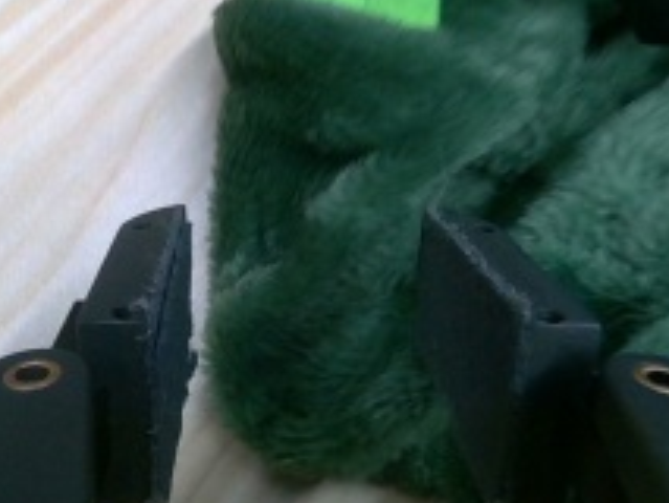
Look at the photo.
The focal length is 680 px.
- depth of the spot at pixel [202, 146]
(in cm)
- 15.3 cm
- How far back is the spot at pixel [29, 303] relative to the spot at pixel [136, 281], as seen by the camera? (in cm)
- 5.1 cm
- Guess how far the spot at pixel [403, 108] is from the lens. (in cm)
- 12.4 cm
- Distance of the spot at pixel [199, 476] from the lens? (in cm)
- 12.1 cm
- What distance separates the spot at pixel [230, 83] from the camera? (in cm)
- 14.4 cm
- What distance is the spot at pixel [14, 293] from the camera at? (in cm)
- 13.0 cm
